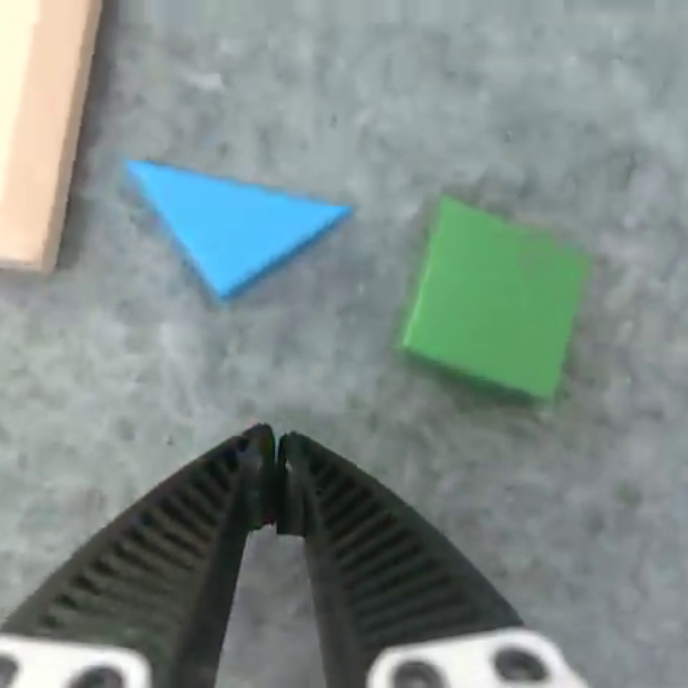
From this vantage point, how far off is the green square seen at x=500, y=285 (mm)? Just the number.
140
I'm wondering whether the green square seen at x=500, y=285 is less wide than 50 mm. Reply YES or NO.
YES
